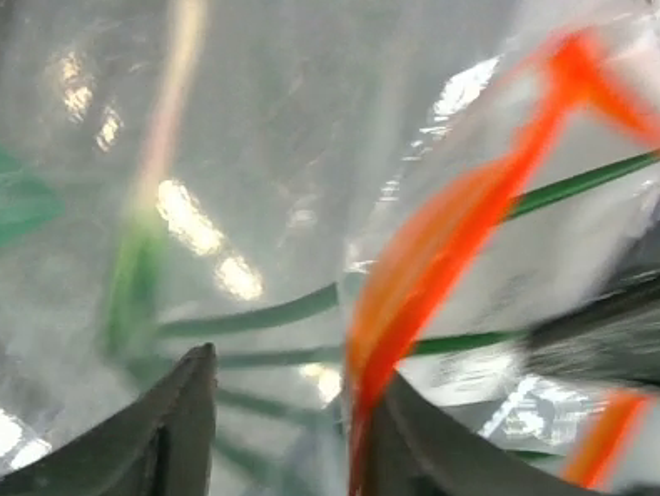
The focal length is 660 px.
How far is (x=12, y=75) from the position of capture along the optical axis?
0.288 m

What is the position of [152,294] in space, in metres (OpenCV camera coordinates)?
(-0.096, 0.025, 0.348)

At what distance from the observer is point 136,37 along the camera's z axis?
315 mm

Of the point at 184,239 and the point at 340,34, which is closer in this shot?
the point at 184,239

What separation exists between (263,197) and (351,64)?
0.307ft

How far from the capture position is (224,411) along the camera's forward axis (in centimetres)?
38.9

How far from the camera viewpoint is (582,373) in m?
0.183

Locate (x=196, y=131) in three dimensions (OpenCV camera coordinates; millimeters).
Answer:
(-70, -61, 342)

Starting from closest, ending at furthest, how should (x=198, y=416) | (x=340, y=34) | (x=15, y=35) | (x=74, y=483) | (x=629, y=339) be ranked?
(x=74, y=483) → (x=198, y=416) → (x=629, y=339) → (x=15, y=35) → (x=340, y=34)

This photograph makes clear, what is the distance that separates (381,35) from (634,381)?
0.270m

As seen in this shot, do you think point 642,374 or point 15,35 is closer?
point 642,374

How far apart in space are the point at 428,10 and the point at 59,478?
38.8 centimetres

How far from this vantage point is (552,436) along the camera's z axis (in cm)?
58.0

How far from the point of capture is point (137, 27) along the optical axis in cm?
31.4

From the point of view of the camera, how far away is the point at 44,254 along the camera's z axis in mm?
312

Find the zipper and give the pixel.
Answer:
(413, 273)

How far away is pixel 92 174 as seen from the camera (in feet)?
1.040

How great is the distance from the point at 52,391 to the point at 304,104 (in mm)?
207
